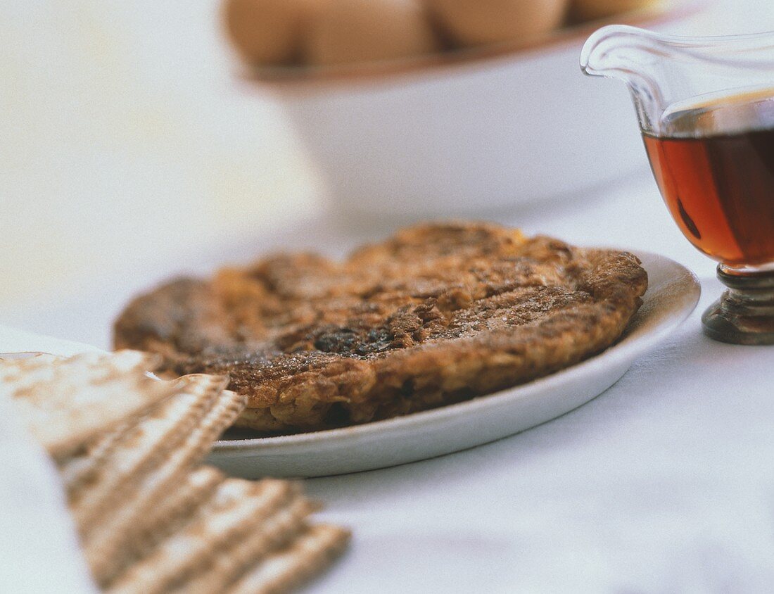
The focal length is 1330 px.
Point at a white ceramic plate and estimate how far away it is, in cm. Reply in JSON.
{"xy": [477, 411], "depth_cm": 47.5}
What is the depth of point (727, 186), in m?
0.53
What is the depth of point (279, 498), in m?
0.44
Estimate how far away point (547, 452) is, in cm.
49.1
